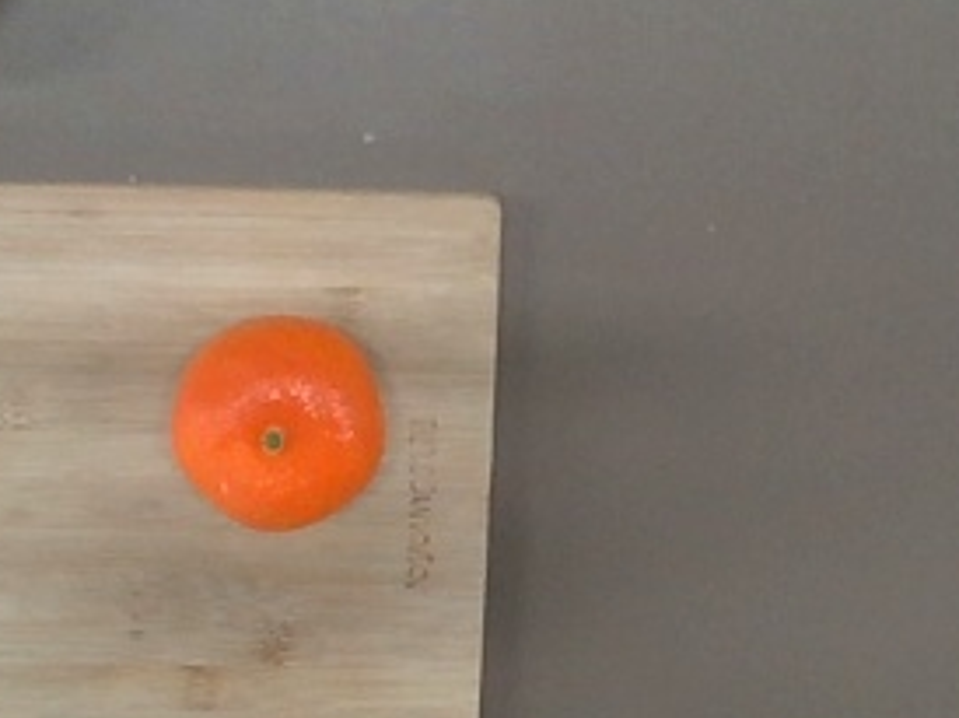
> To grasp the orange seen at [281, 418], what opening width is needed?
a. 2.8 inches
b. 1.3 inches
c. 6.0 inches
a. 2.8 inches
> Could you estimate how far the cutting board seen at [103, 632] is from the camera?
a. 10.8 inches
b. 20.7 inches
b. 20.7 inches
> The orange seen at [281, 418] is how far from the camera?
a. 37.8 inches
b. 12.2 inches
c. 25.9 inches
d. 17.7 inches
d. 17.7 inches
